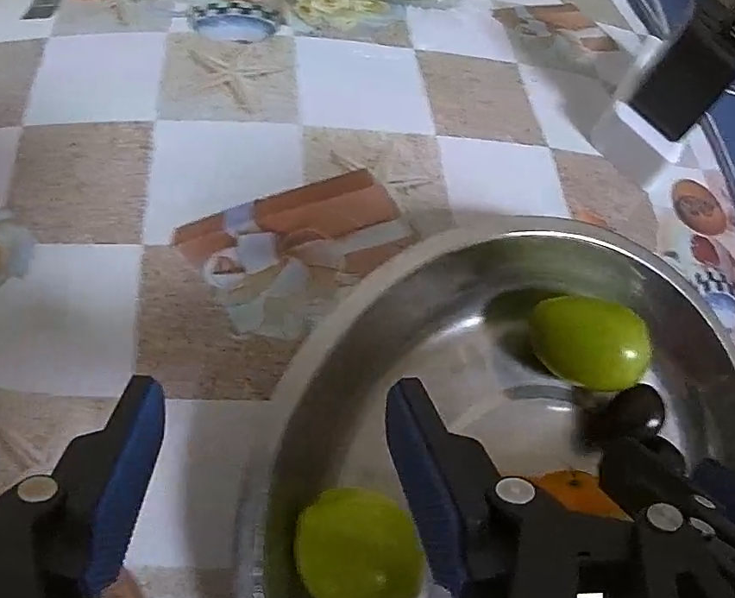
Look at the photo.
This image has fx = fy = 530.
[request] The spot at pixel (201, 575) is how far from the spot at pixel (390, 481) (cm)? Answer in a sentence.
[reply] The straight-line distance between the spot at pixel (390, 481) and the spot at pixel (201, 575) is 7.5 centimetres.
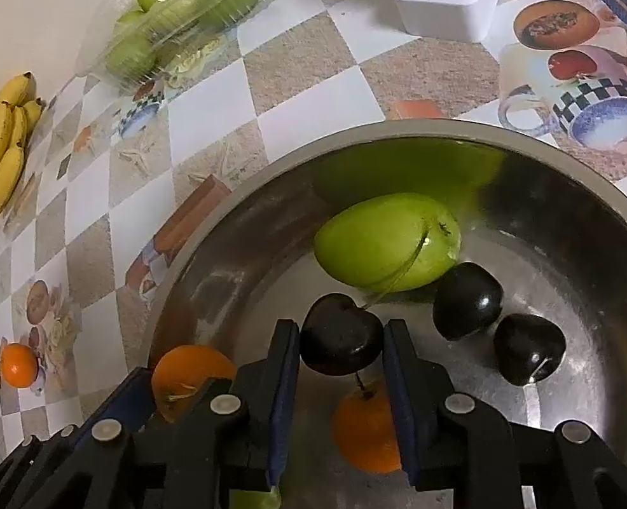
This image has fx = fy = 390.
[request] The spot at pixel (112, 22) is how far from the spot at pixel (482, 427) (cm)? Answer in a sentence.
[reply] The straight-line distance between the spot at pixel (482, 427) and the spot at pixel (112, 22) is 39.9 centimetres.
